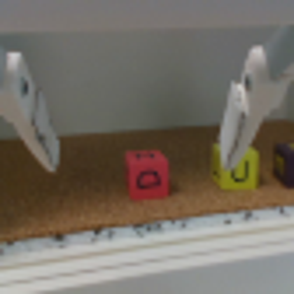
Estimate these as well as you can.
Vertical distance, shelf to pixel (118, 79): 74 mm.
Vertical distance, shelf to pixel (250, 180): 20 mm.
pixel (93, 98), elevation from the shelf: 48 mm.
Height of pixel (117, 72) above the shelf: 85 mm.
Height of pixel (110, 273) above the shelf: 0 mm.
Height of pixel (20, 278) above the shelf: 0 mm.
